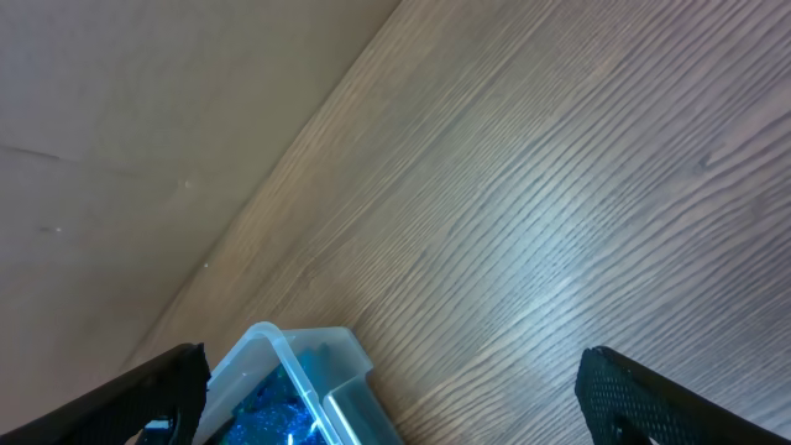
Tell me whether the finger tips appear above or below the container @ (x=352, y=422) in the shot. above
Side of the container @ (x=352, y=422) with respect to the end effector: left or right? left
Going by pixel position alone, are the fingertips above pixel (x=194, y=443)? yes
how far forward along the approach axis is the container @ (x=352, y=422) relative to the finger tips 20 centimeters
